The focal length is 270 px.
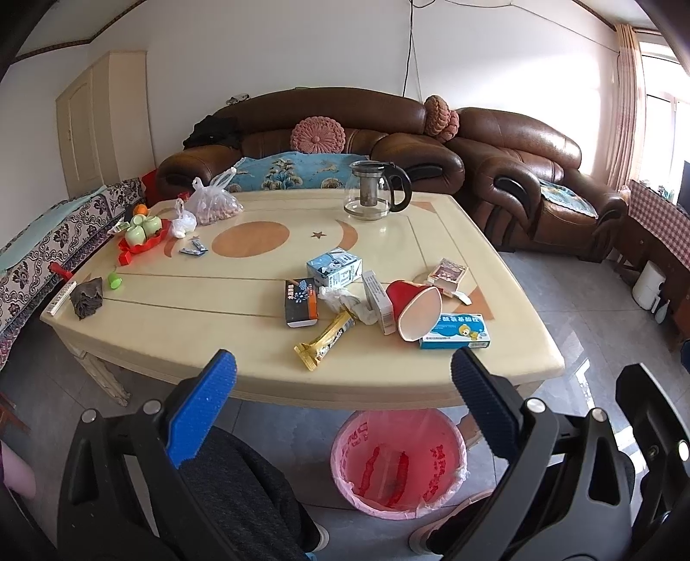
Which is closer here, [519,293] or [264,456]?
[519,293]

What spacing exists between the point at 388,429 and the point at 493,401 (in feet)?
1.865

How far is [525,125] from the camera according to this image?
59.21 inches

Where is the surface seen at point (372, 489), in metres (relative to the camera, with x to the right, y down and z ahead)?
(0.070, 0.542, 0.517)

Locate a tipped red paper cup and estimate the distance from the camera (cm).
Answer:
(413, 310), 35.0 cm

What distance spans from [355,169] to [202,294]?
486 millimetres

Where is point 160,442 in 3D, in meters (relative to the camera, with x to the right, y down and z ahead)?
(-0.052, 0.046, 0.050)

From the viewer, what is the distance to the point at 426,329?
36.4 cm

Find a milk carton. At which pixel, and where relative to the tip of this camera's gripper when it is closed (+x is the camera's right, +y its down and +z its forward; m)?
(333,268), offset (-0.020, -0.051, 0.335)

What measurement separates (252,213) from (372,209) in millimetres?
367

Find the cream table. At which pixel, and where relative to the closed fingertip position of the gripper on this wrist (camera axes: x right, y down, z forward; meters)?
(181, 311), offset (-0.308, 0.029, 0.299)

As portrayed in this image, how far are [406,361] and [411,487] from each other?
0.437 meters

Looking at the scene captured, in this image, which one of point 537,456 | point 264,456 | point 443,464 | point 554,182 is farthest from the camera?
point 554,182

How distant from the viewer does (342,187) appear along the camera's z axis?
128.0 cm

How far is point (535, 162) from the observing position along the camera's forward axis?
154.4 cm

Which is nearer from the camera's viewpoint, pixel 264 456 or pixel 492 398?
pixel 492 398

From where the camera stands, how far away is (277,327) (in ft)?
1.342

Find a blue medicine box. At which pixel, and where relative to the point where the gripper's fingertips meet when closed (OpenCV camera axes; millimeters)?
[456, 331], offset (167, 47, 239)

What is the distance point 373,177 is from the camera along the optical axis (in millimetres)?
664

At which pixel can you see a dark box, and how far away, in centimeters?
(301,302), 41.5 centimeters

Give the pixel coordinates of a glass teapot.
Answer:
(374, 191)

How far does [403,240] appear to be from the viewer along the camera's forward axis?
637 mm

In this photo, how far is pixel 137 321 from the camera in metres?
0.398
